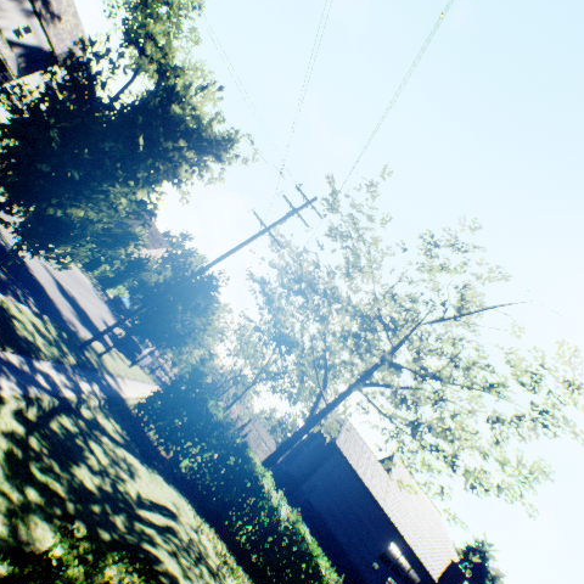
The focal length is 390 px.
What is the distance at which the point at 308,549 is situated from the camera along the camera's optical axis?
658 inches

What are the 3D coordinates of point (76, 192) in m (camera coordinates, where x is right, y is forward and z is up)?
(-4.17, 7.26, 1.93)

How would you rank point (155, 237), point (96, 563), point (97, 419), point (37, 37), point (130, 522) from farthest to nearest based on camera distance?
1. point (155, 237)
2. point (37, 37)
3. point (97, 419)
4. point (130, 522)
5. point (96, 563)

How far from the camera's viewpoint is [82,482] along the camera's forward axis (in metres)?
8.22

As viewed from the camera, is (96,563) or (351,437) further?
(351,437)

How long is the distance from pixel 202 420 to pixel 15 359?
9583mm

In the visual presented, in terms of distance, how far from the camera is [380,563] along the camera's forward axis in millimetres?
41369

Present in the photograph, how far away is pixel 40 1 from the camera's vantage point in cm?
2872

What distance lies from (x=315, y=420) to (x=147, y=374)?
58.1ft

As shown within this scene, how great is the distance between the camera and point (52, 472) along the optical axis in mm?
7400

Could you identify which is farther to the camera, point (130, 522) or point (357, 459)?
point (357, 459)

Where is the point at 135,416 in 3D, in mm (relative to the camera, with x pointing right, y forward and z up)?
(-6804, 17284, -5304)

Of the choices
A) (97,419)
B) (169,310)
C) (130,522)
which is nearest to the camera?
(130,522)

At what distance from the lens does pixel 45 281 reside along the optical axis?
17177mm

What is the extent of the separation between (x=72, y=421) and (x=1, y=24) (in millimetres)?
34530

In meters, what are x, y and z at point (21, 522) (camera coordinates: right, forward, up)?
(-3.75, 5.62, -3.15)

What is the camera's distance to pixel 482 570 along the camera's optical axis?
60.9m

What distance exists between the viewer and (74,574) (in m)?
5.88

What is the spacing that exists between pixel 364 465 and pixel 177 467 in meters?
15.6

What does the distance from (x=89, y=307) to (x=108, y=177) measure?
21026 mm

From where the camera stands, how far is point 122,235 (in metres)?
7.90

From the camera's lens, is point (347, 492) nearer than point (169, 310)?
No

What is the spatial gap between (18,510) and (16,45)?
127 feet
